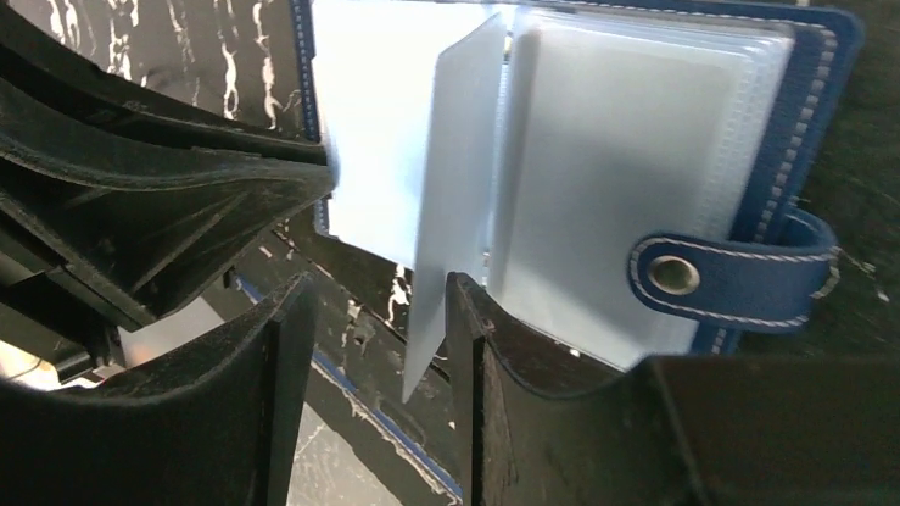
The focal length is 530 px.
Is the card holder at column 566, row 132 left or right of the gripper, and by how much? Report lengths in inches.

2.0 inches to the right

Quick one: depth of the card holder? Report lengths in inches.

5.5 inches

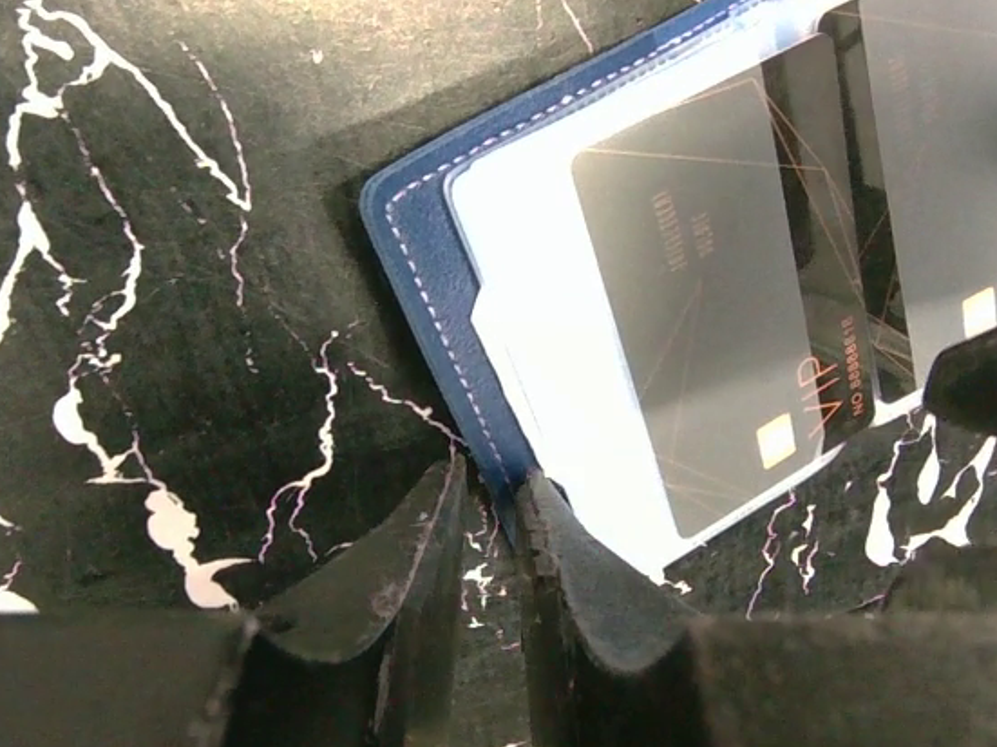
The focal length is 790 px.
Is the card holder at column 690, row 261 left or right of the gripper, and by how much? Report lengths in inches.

1.4 inches to the right

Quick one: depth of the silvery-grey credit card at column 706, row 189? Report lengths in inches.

5.3 inches

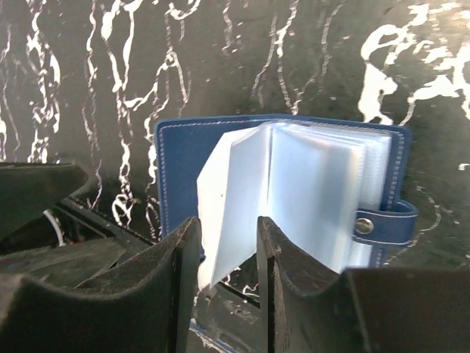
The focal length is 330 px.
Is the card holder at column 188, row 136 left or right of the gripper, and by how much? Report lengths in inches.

1.0 inches to the left

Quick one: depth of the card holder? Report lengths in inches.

7.7 inches

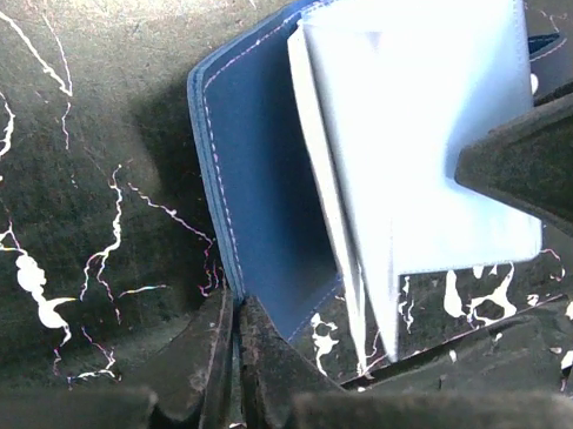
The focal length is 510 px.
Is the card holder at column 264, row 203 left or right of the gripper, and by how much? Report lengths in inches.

0.3 inches to the right

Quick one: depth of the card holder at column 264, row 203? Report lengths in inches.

5.8 inches

